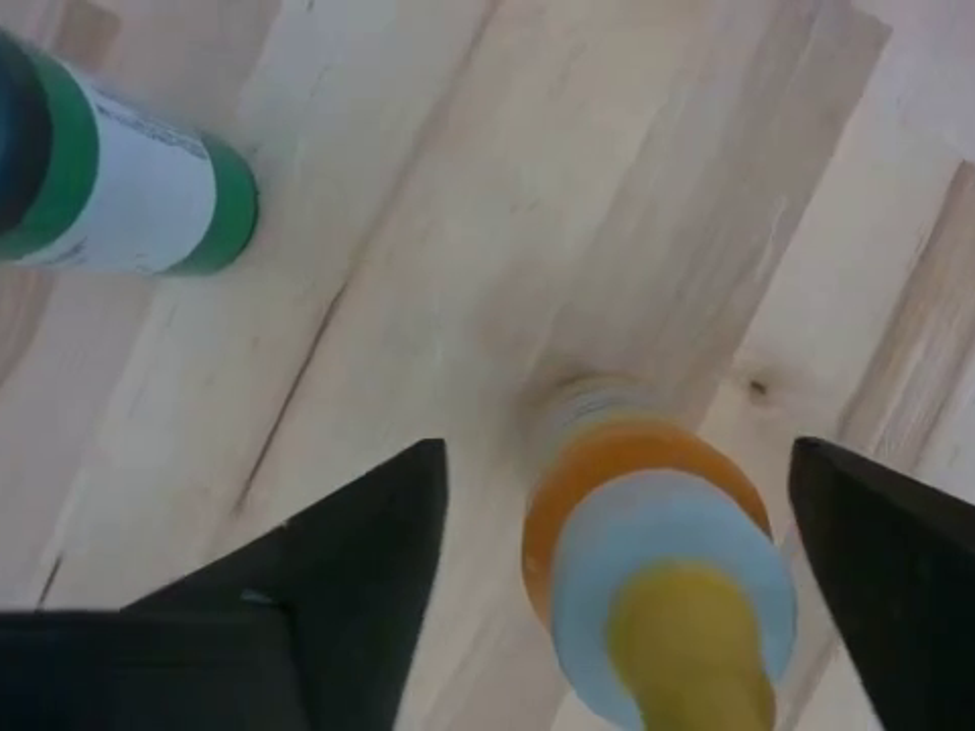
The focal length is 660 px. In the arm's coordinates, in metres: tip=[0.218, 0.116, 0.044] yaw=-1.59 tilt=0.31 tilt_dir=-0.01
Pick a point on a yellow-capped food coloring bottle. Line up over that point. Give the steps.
Yellow-capped food coloring bottle: pixel (651, 579)
Where the gripper would land: (634, 476)
Offset right in the picture ≈ -0.002 m
Offset up in the picture ≈ -0.001 m
Picture right, in the arm's axes = (cos(yaw), sin(yaw)) = (cos(-1.59), sin(-1.59)) = (-0.019, -1.000)
Picture up, in the arm's axes = (-sin(yaw), cos(yaw)) = (1.000, -0.019)
Move = offset right × picture right + offset up × picture up = -0.002 × (-0.019, -1.000) + (-0.001) × (1.000, -0.019) = (-0.001, 0.002) m
Goal = tip + move = (0.218, 0.116) + (-0.001, 0.002) = (0.217, 0.118) m
Length of the move = √((-0.001)² + 0.002²) = 0.002 m
Lined up before moving (within 0.02 m)? 0.002 < 0.02, so yes
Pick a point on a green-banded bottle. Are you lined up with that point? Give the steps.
Green-banded bottle: pixel (100, 181)
Where the gripper would land: (634, 476)
Offset right in the picture ≈ -0.081 m
Offset up in the picture ≈ 0.046 m
Picture right, in the arm's axes = (cos(yaw), sin(yaw)) = (cos(-1.59), sin(-1.59)) = (-0.019, -1.000)
Picture up, in the arm's axes = (-sin(yaw), cos(yaw)) = (1.000, -0.019)
Move = offset right × picture right + offset up × picture up = -0.081 × (-0.019, -1.000) + 0.046 × (1.000, -0.019) = (0.048, 0.080) m
Goal = tip + move = (0.218, 0.116) + (0.048, 0.080) = (0.266, 0.196) m
Length of the move = √(0.048² + 0.080²) = 0.093 m
Lined up (within 0.02 m)? 0.093 ≥ 0.02, so no
